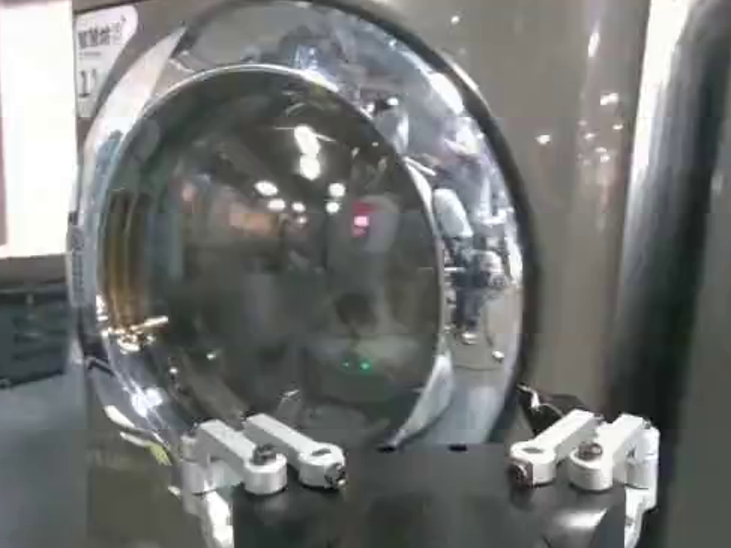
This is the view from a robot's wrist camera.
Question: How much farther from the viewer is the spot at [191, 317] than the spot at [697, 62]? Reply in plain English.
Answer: Around 0.260 metres deeper.

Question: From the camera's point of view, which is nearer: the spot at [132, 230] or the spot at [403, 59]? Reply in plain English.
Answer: The spot at [403, 59] is closest.

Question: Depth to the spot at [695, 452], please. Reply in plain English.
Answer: It's roughly 0.395 metres from the lens.

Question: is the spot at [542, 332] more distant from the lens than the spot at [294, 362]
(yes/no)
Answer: No.

